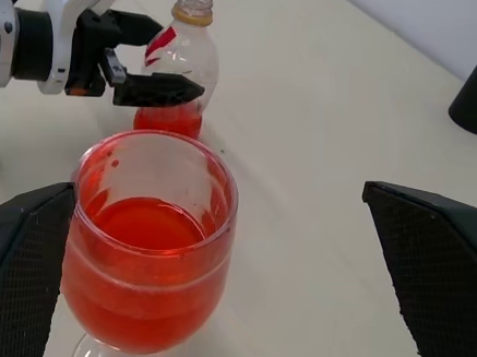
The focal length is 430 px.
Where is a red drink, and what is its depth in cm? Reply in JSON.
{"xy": [146, 252], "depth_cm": 14.2}
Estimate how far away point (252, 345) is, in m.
0.283
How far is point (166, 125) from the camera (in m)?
0.354
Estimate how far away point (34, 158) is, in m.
0.370
